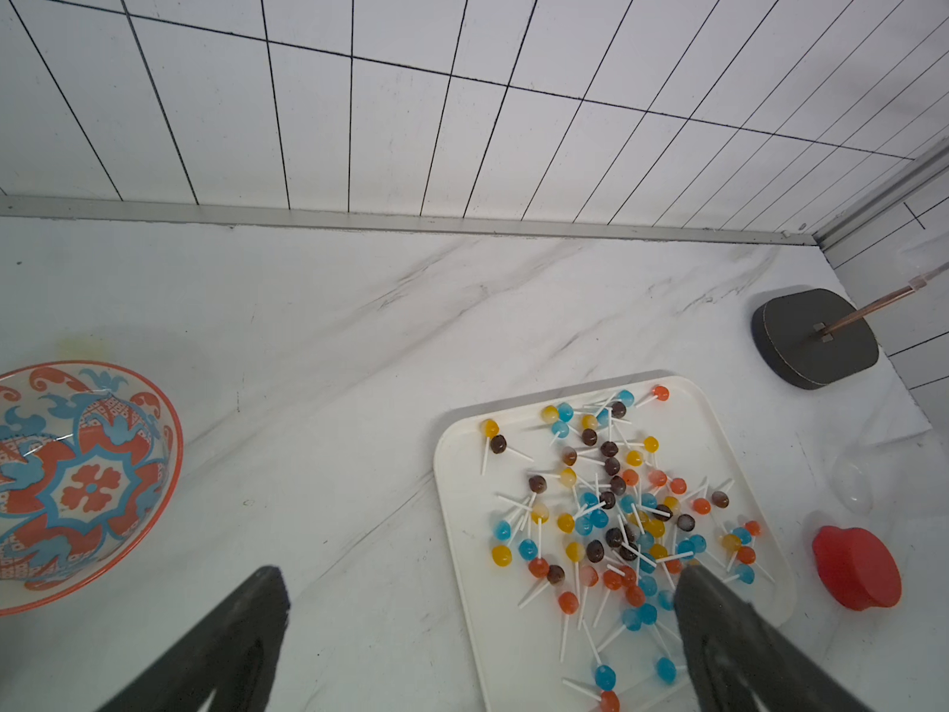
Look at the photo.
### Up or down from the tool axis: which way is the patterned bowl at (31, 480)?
down

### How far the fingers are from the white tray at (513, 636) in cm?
23.4 centimetres

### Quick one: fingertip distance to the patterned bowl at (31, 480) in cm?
28.9 centimetres

